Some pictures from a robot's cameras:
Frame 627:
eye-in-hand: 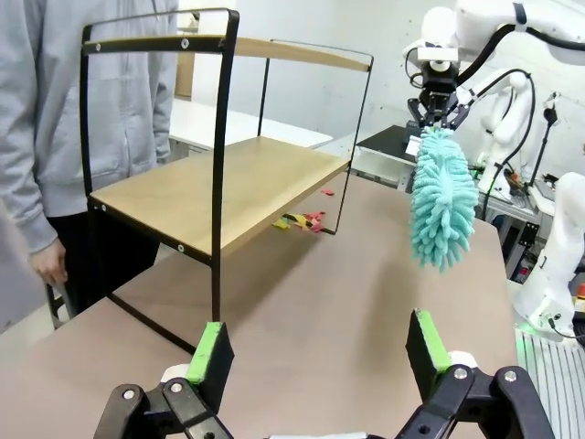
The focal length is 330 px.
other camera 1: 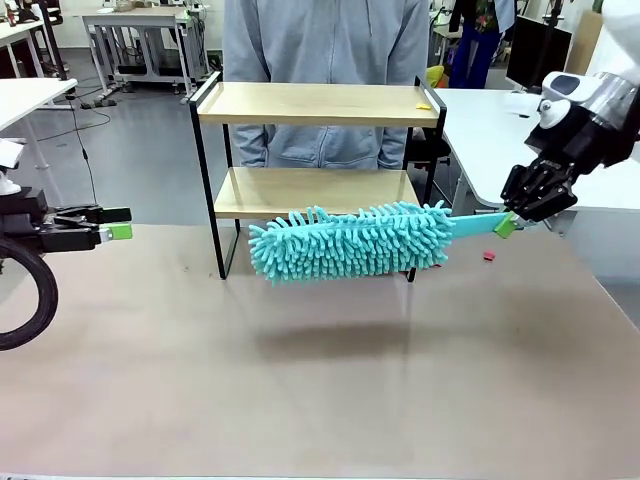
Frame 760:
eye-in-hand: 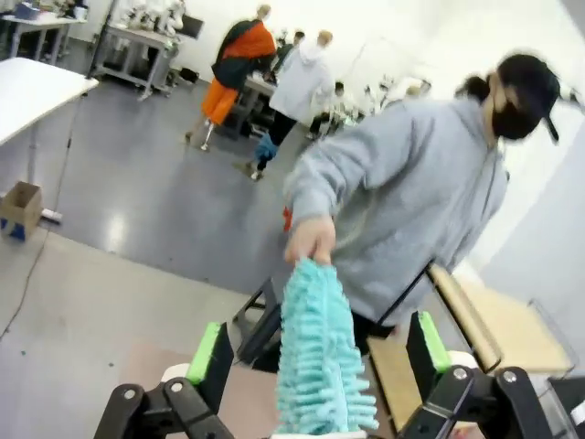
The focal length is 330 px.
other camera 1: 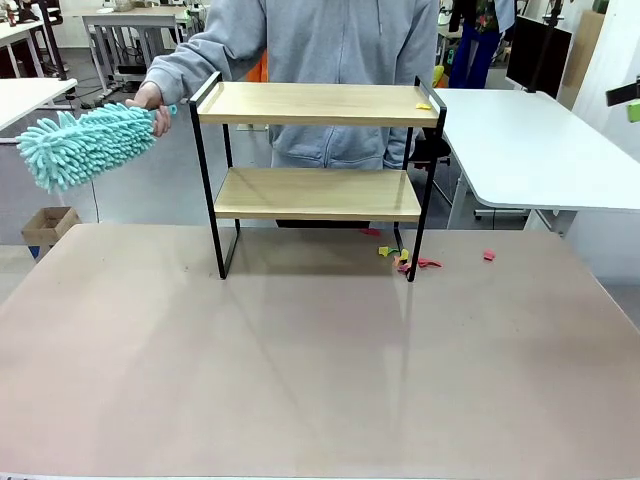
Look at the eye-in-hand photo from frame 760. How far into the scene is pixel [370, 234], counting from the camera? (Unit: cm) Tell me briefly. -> Its depth is about 80.2 centimetres.
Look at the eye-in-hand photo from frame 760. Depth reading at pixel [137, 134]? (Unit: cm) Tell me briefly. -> About 293.7 centimetres from the camera.
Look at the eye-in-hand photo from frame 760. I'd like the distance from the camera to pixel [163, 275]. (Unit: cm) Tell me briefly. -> Close to 177.0 centimetres.
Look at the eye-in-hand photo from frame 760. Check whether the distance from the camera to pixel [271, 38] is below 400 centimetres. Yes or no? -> Yes
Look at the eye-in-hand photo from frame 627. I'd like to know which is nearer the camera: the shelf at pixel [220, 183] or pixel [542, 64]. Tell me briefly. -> The shelf at pixel [220, 183], I think.
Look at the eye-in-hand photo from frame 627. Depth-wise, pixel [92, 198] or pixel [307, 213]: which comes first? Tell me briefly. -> Going with pixel [92, 198].
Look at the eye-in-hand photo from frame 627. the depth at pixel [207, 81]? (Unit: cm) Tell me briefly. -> The camera is 196.3 centimetres from pixel [207, 81].
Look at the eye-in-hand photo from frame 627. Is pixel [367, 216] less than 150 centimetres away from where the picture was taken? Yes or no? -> Yes
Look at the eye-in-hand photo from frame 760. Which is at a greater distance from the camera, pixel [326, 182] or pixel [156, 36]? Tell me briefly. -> Pixel [156, 36].
